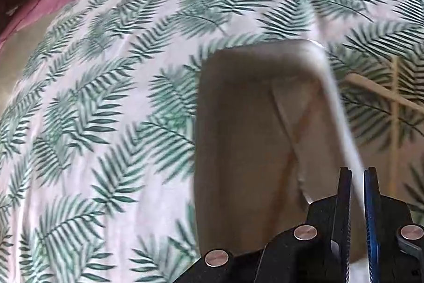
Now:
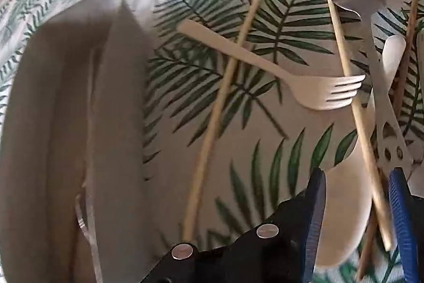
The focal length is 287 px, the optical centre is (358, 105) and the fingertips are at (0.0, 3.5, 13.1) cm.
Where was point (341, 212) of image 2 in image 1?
out of view
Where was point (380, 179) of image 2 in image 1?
out of view
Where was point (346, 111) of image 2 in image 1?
out of view
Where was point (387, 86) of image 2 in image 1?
out of view
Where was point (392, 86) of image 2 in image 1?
out of view
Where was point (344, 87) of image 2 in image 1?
out of view
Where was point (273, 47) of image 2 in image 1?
[415, 98]
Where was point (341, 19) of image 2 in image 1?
out of view
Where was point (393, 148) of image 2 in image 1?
out of view
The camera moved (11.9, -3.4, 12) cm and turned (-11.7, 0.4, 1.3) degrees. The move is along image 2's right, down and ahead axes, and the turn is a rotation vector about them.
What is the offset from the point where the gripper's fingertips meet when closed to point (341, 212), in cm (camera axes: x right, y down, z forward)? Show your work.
Match in image 1: out of view, so can't triangulate
Estimated depth ≈ 13.9 cm
Right of the camera ≈ -0.9 cm
Down from the camera ≈ 5.4 cm
From the fingertips = (right, down, depth) - fingertips = (-0.9, 5.4, 13.9) - (0.0, 3.5, 13.1) = (-0.9, 1.9, 0.8) cm
Is that point where the fingertips would close? no
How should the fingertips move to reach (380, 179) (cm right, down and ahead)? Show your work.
Match in image 1: out of view, so can't triangulate
Estimated depth ≈ 14.6 cm
Right of the camera = (x - centre x) · depth / focal length = (380 - 358) · 14.6 / 287 = 1.1 cm
Down from the camera = (y - centre y) · depth / focal length = (179 - 105) · 14.6 / 287 = 3.8 cm
From the fingertips = (right, down, depth) - fingertips = (1.1, 3.8, 14.6) - (0.0, 3.5, 13.1) = (1.1, 0.3, 1.5) cm
Is that point where the fingertips would close? maybe
